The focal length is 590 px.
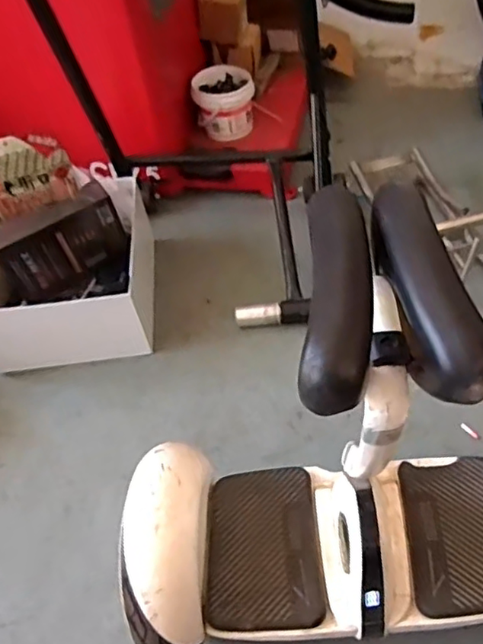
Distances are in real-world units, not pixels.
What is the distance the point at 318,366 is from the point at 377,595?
0.39 metres

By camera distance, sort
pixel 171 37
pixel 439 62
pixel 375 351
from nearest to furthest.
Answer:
pixel 375 351
pixel 171 37
pixel 439 62

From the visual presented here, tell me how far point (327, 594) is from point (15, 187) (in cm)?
87.8

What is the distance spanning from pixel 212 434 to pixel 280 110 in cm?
89.2

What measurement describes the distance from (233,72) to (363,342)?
126.5 cm

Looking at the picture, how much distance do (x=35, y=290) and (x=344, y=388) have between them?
908mm

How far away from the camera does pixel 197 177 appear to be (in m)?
1.47

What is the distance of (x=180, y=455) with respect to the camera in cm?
68.4

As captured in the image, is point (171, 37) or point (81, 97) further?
point (171, 37)

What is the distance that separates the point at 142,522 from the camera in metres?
0.61

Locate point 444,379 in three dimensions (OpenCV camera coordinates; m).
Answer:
(0.114, 0.033, 0.317)

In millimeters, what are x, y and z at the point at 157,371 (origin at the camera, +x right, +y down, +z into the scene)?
(-149, 95, 1087)

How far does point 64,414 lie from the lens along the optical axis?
1051 millimetres

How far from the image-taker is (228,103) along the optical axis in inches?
56.20

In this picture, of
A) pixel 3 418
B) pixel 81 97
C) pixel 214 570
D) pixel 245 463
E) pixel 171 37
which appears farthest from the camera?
pixel 171 37

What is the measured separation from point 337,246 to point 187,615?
43.8 cm

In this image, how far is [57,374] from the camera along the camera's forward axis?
112.1cm

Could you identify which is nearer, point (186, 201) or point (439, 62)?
point (186, 201)

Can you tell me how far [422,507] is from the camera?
26.82 inches

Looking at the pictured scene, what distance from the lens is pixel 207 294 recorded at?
3.977 feet

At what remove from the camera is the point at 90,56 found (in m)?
1.31

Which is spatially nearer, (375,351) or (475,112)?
(375,351)

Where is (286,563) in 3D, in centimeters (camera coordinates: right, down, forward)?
(5.1, 28.3, 65.4)
